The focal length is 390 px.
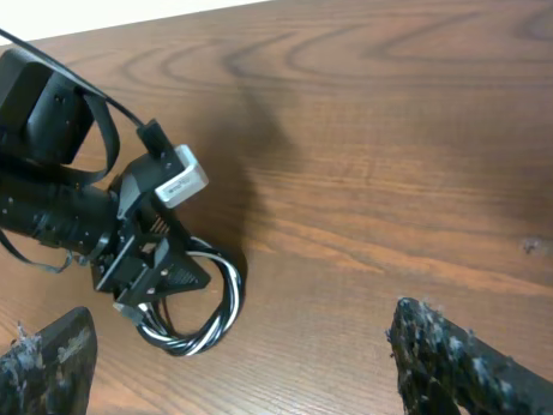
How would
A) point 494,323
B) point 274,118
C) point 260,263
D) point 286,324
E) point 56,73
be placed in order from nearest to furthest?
point 56,73 < point 494,323 < point 286,324 < point 260,263 < point 274,118

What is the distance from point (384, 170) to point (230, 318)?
0.210 meters

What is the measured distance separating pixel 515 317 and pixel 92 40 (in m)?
0.737

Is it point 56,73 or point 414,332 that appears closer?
point 414,332

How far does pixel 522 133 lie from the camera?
363 millimetres

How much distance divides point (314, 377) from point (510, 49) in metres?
0.358

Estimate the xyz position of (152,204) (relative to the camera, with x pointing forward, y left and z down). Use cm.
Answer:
(31.5, 10.3, -0.3)

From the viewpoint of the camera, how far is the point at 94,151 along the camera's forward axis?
559 millimetres

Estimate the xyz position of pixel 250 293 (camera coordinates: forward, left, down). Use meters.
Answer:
(0.394, 0.028, 0.087)

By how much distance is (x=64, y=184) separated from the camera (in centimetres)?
28.3

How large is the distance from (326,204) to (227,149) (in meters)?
0.147

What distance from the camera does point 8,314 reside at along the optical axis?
501mm

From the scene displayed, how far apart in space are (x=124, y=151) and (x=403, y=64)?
375 mm

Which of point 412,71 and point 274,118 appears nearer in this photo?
point 412,71

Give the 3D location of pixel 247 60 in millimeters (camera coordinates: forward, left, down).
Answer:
(514, 39, -196)

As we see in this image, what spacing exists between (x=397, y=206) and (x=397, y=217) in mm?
11

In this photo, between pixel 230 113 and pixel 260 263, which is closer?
pixel 260 263

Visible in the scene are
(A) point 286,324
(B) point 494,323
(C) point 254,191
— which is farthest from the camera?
(C) point 254,191

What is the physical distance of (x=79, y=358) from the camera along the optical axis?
9.3cm

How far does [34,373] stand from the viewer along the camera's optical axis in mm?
73

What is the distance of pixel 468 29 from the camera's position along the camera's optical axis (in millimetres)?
419

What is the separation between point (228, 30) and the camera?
54.9cm

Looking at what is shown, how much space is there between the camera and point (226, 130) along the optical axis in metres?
0.483
